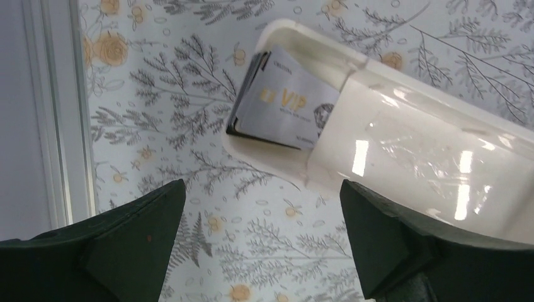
- width across the pale VIP card at pixel (291, 100): 0.06m
- farther from camera (the white tray at pixel (412, 143) vs the pale VIP card at pixel (291, 100)): the white tray
